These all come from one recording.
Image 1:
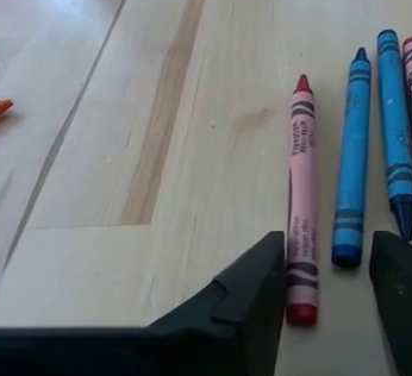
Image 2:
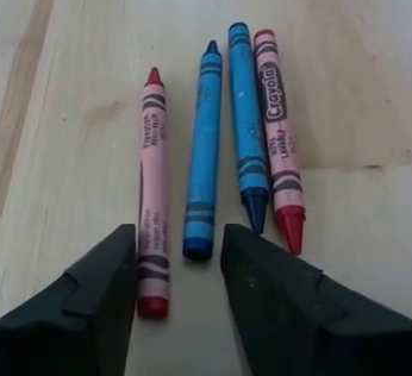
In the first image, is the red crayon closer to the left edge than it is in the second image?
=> No
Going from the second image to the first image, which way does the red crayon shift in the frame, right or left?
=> Right
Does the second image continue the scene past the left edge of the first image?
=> No
